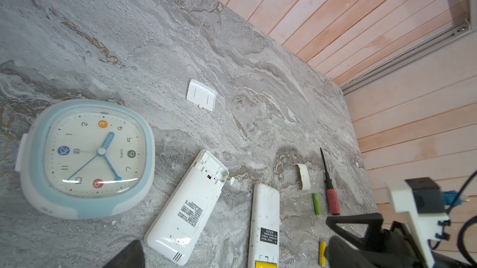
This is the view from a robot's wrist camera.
Prompt: For someone opposite the camera, to bring the red-handled screwdriver located at (333, 203) closer to the white casing located at (171, 236), should I say move it to your right or left?
Response: right

Prompt: If someone pokes the left side of the white casing located at (171, 236) from the camera's perspective, does it slide closer or farther with respect to the yellow battery located at (261, 266)?
Response: closer

Prompt: Trimming a strip off just one side edge, which side, left or right, would you crop to cut out the yellow battery located at (261, 266) but keep the red-handled screwdriver located at (333, 203)?
Response: left

Prompt: Would the red-handled screwdriver located at (333, 203) take up more of the picture if it were relocated to the white casing located at (171, 236)'s position?
Response: yes

Prompt: If the lens is focused on the yellow battery located at (261, 266), should I tell the photographer to turn the focus nearer or farther to sharpen the red-handled screwdriver located at (333, 203)?
Response: farther

